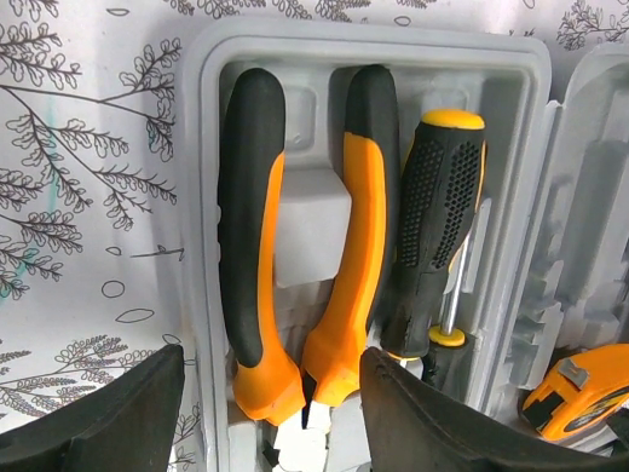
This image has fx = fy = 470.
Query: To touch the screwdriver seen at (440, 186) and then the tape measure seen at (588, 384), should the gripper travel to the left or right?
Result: right
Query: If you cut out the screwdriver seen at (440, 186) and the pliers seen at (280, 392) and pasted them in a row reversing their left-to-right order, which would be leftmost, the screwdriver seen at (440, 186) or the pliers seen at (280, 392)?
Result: the screwdriver
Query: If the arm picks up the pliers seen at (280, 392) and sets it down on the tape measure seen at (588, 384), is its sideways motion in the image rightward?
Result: yes
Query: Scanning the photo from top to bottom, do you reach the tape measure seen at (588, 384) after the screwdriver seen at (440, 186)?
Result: yes
